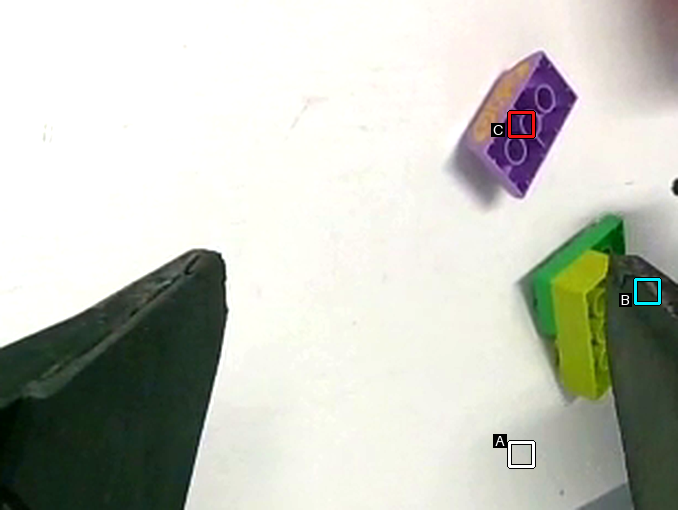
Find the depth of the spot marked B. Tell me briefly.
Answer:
Approximately 11.8 cm.
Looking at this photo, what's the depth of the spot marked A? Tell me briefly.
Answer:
Maybe 40.7 cm.
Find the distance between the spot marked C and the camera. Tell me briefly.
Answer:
Estimated at 37.7 cm.
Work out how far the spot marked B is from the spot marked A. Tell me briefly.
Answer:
Just about 30.5 cm.
